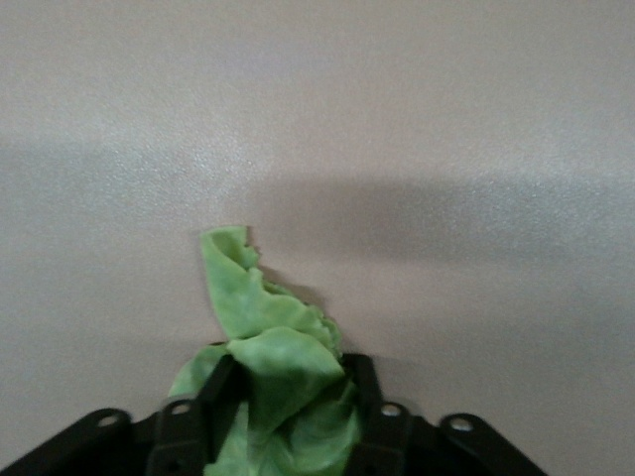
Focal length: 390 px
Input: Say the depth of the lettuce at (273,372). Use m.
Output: About 0.135 m.
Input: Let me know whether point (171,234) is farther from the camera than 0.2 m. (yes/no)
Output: No.
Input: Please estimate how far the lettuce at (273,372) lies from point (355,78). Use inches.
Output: About 4.3 in.
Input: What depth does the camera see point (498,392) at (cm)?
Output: About 15.5 cm.
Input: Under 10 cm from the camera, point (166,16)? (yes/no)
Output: No.
